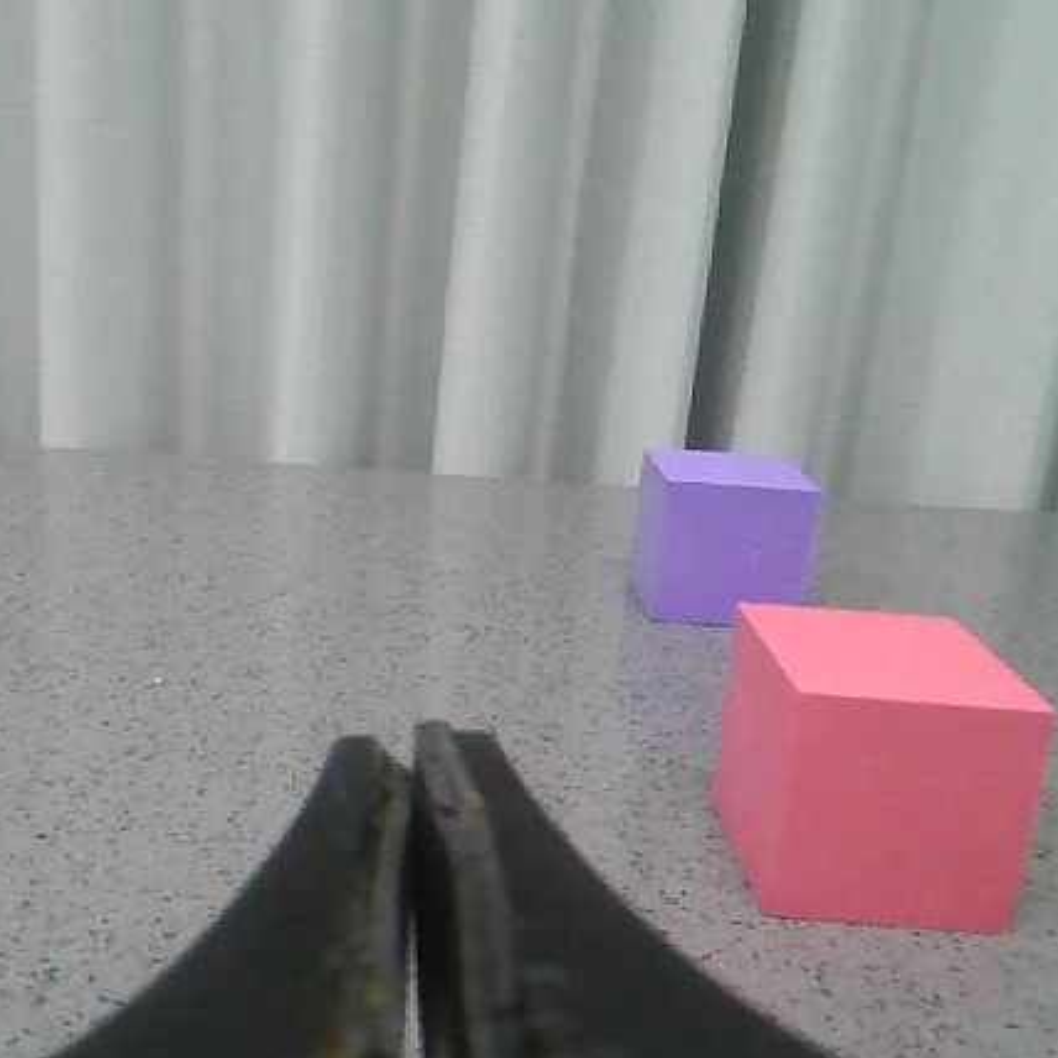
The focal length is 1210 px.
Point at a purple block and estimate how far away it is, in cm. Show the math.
Position in the image: (723, 532)
Edges: (633, 532), (818, 545)
Apparent size = √((818 − 633)² + (545 − 532)²) = 185 px
Actual size ≈ 7.6 cm
Distance from the camera = focal length × actual size / apparent size = 1210 × 7.6 / 185 = 49.7 cm
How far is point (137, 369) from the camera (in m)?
0.715
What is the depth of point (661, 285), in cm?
69.1
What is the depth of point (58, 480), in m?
0.634
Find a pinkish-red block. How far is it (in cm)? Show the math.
Position in the image: (878, 762)
Edges: (717, 754), (1042, 783)
Apparent size = √((1042 − 717)² + (783 − 754)²) = 326 px
Actual size ≈ 8.3 cm
Distance from the camera = focal length × actual size / apparent size = 1210 × 8.3 / 326 = 30.8 cm
